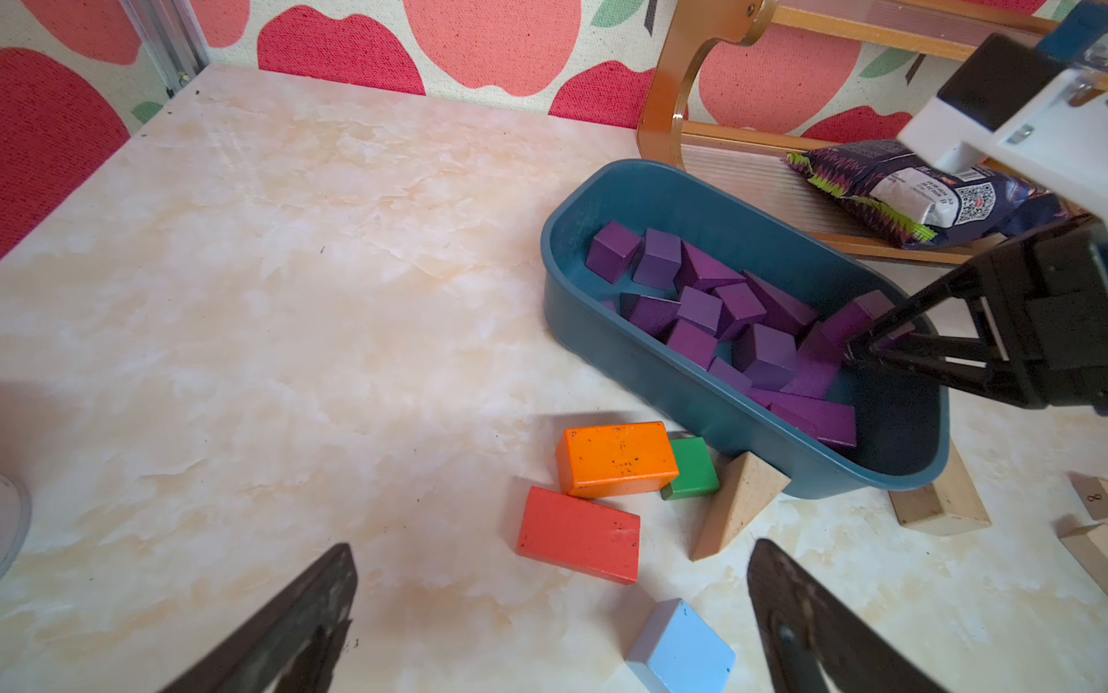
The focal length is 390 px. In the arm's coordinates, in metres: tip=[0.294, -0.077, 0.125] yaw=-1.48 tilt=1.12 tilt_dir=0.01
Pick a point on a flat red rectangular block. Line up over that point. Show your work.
Flat red rectangular block: at (577, 535)
Going straight down, the gripper lands at: (509, 602)
Offset right in the picture ~ 0.032 m
Offset up in the picture ~ 0.026 m
Picture right, in the arm's axes = (cos(yaw), sin(yaw)) = (cos(-1.48), sin(-1.48)) = (0.091, -0.996)
Picture up, in the arm's axes = (-sin(yaw), cos(yaw)) = (0.996, 0.091)
Move = offset right * picture right + offset up * picture up = 0.032 * (0.091, -0.996) + 0.026 * (0.996, 0.091) = (0.029, -0.030) m
Goal = tip + move = (0.294, -0.077) + (0.029, -0.030) = (0.323, -0.107) m
Distance to move = sqrt(0.029**2 + (-0.030)**2) = 0.042 m
Lined up before the move (within 0.02 m)? 0.042 >= 0.02, so no
